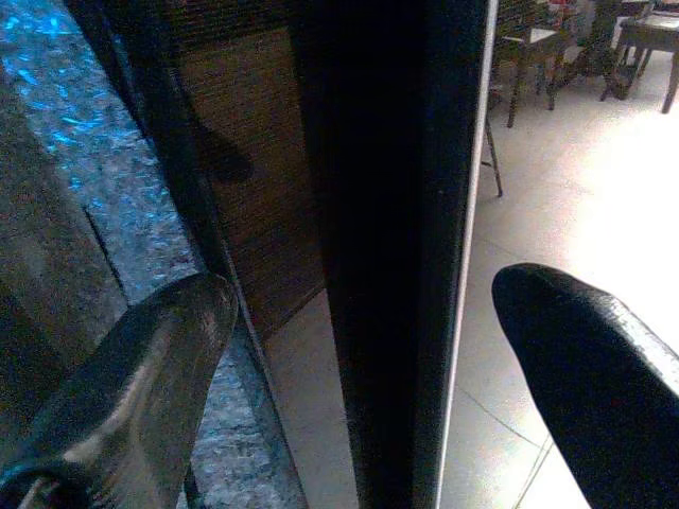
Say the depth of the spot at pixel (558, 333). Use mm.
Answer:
approx. 79 millimeters
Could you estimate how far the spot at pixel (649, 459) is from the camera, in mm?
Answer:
approx. 62 millimeters
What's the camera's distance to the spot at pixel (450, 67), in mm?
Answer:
approx. 95 millimeters
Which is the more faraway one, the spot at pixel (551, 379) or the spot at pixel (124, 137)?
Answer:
the spot at pixel (124, 137)
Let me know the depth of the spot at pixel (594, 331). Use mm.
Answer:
approx. 70 millimeters
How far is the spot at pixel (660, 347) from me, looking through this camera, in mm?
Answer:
approx. 64 millimeters
